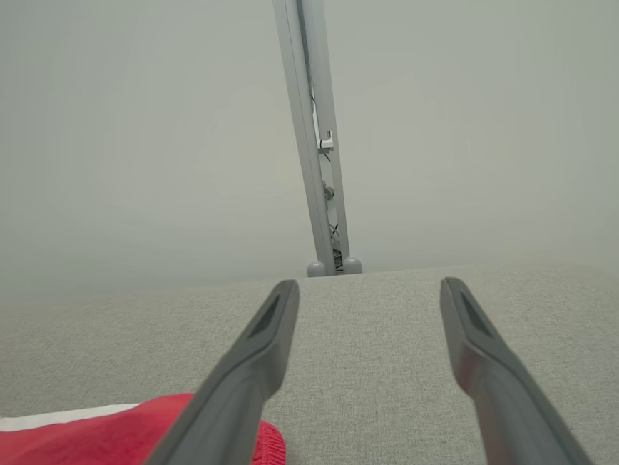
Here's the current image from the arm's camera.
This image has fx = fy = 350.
The distance between the camera and the spot at (593, 311) comes out to 315 millimeters.
The distance from the camera to the garment at (88, 444) is 220 millimeters.
From the camera's viewpoint, the closer of the spot at (177, 305) and the spot at (538, 341) is the spot at (538, 341).
The actual distance between the garment at (88, 444) and the spot at (359, 29) is close to 616 millimeters.
The z-distance from the camera to the spot at (573, 113) is 578 millimeters.
